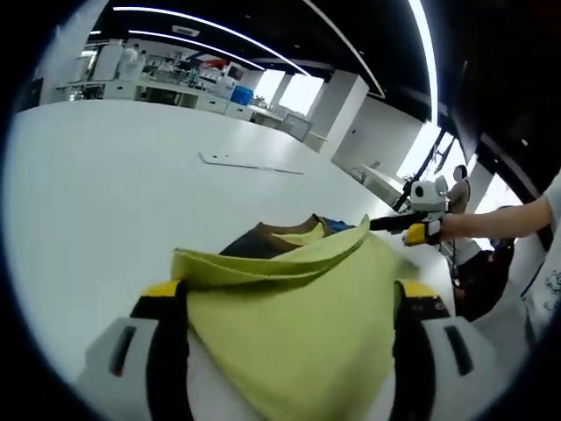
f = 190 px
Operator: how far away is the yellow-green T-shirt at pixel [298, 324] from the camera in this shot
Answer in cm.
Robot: Depth: 13.8 cm.
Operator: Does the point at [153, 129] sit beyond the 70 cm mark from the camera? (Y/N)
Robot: N
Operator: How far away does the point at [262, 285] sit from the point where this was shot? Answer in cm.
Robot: That's 15.3 cm.
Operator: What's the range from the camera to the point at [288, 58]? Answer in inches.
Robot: About 174.4 in from the camera.
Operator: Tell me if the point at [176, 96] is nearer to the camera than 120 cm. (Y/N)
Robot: N
